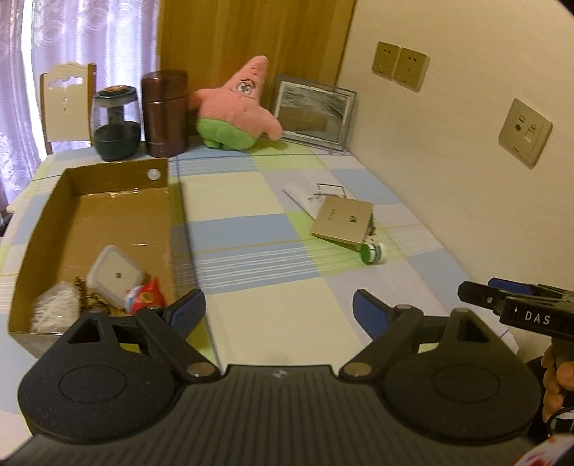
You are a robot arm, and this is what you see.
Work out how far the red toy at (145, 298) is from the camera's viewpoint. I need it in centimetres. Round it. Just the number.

24

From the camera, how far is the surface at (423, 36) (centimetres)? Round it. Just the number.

40

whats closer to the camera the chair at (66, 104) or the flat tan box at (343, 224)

flat tan box

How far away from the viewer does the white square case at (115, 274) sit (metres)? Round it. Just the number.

0.27

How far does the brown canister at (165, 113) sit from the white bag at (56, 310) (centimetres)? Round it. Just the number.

45

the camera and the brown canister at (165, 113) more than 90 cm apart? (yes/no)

no

